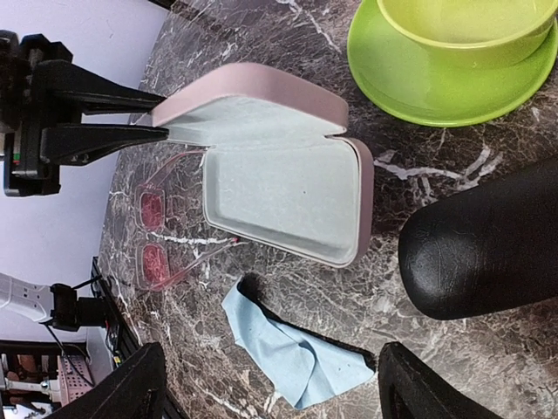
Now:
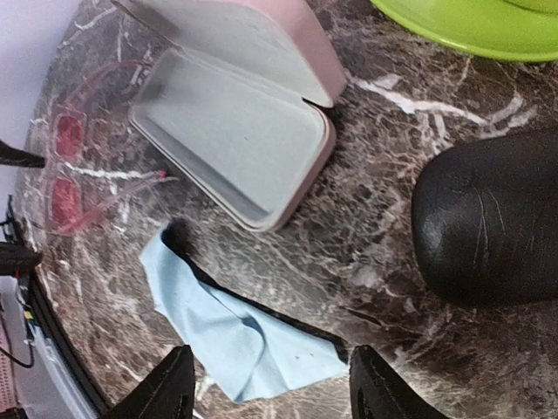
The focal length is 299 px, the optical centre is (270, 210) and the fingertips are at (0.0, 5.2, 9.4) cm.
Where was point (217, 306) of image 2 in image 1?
[281, 336]
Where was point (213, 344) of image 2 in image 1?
[279, 364]
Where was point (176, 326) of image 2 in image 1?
[252, 354]
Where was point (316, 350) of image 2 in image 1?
[351, 362]
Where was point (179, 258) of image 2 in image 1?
[252, 302]
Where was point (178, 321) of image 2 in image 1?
[253, 350]
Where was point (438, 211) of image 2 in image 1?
[412, 254]
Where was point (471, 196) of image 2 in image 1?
[431, 241]
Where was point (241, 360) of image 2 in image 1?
[300, 374]
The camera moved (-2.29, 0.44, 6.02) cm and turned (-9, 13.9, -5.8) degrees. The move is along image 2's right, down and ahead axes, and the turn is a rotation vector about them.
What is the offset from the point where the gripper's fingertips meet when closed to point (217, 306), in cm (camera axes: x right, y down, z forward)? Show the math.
Same point in image 1: (281, 336)
Lens distortion: too large to triangulate
Depth ≈ 16.6 cm
Right of the camera ≈ -3.1 cm
Down from the camera ≈ 5.6 cm
Offset = (right, down, depth) - fingertips = (-3.1, 5.6, 16.6) - (0.0, 5.2, 9.4) = (-3.1, 0.4, 7.2) cm
Between the fingers? no
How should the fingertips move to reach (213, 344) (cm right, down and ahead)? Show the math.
Same point in image 1: (279, 364)
Lens distortion: too large to triangulate
Depth ≈ 15.9 cm
Right of the camera ≈ -3.3 cm
Down from the camera ≈ 7.7 cm
Offset = (right, down, depth) - fingertips = (-3.3, 7.7, 15.9) - (0.0, 5.2, 9.4) = (-3.3, 2.5, 6.5) cm
Between the fingers? no
